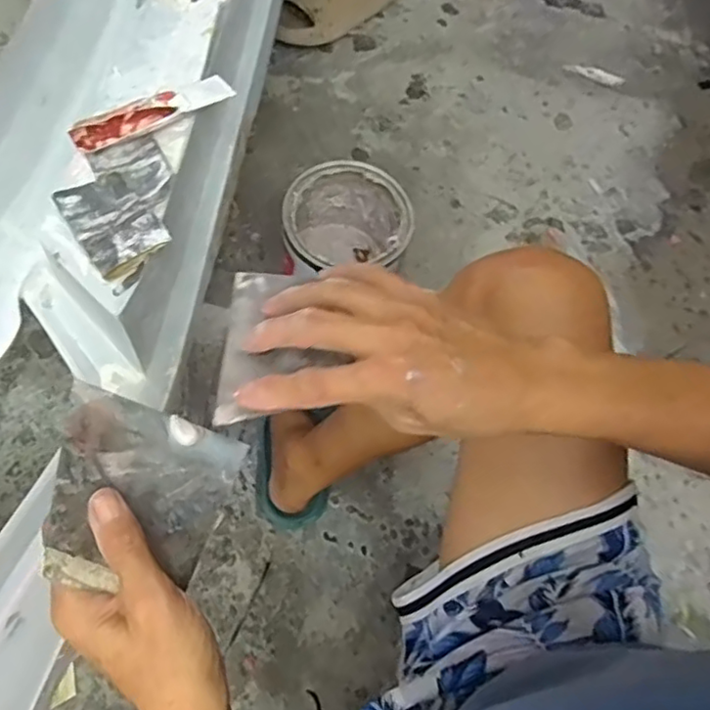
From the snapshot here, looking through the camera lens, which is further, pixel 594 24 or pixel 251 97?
pixel 594 24

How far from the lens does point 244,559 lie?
0.798 metres

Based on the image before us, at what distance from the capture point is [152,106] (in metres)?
0.575

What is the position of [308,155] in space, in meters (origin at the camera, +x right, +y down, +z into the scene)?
(-0.082, -0.330, 1.016)

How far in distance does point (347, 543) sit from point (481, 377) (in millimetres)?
559

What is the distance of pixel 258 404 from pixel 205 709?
14.7cm

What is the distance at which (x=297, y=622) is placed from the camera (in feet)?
2.581

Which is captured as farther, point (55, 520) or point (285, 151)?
point (285, 151)

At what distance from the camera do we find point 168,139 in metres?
0.596

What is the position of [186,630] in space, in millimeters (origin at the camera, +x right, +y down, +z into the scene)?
(-82, 131, 290)

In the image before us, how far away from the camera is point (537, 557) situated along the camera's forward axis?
50.5 cm

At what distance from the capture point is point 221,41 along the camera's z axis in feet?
2.235

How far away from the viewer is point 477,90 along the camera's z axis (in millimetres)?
1110

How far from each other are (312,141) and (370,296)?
0.782 m

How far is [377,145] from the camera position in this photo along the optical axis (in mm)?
1053

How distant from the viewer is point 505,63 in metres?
1.158

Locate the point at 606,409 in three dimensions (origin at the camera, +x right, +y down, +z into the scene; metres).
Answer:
(0.128, 0.028, 0.347)

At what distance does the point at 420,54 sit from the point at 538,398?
965 millimetres

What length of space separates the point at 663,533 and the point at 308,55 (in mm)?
931

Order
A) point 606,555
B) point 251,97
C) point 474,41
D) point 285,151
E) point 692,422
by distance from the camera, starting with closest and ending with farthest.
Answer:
point 692,422
point 606,555
point 251,97
point 285,151
point 474,41

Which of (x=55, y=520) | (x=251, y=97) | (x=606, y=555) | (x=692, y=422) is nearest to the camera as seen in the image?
(x=55, y=520)

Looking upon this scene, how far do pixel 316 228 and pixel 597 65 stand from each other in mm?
630
